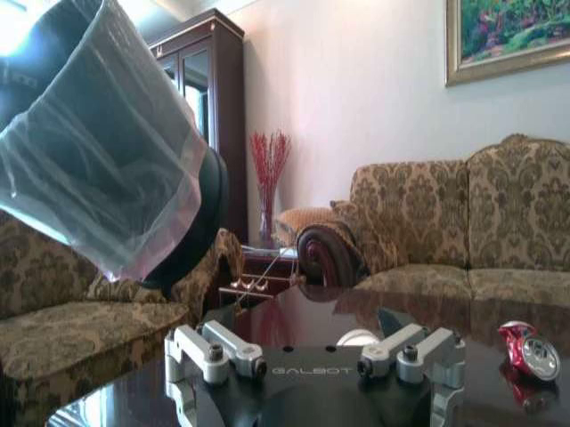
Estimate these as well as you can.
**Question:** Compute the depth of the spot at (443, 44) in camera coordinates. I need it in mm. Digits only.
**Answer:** 2074

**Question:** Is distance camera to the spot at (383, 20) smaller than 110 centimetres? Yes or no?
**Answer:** No.

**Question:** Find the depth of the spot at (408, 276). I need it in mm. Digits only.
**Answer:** 1425

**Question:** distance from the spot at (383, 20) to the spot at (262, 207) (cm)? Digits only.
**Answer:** 151.7

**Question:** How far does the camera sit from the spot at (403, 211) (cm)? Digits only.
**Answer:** 189.2

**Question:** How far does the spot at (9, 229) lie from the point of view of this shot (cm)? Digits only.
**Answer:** 111.9

